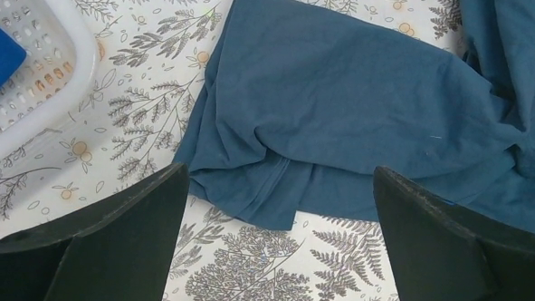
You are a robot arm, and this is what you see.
Before grasping the white basket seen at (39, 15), should you move the gripper right? True or false?
false
How far ahead of your fingertips is the white basket, counting only the way the gripper faces?
19.9 centimeters
